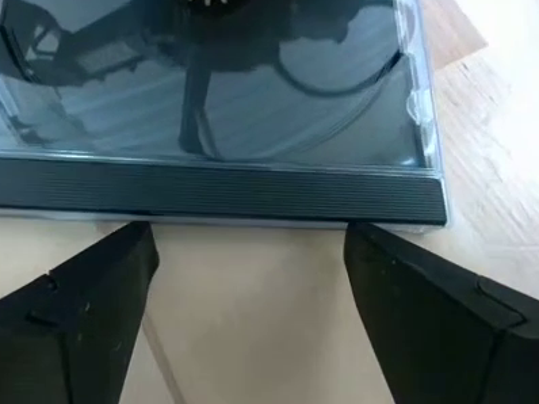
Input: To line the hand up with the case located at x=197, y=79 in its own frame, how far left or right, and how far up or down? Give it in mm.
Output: left by 14; up by 37
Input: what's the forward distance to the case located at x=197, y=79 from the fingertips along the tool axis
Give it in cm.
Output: 2.2
